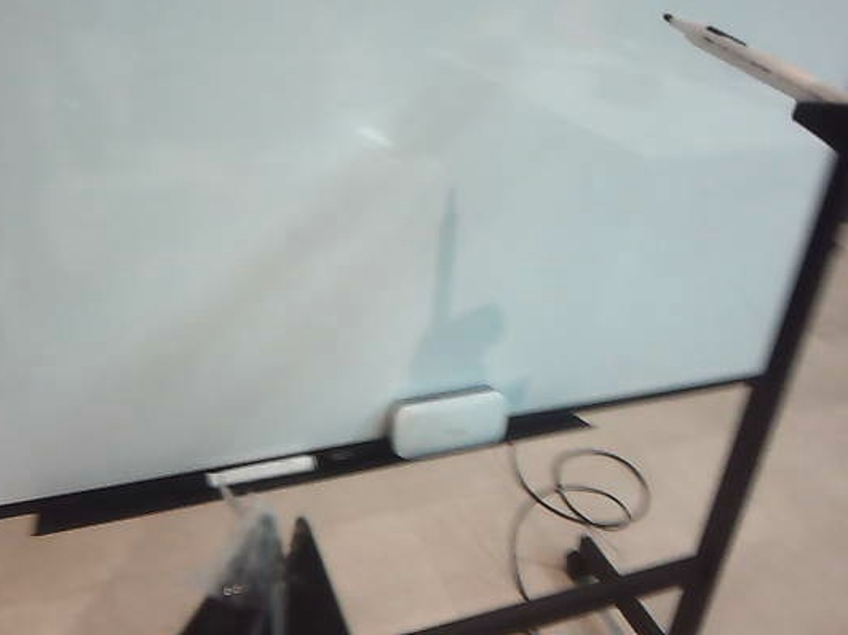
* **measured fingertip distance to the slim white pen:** 44.8 cm.
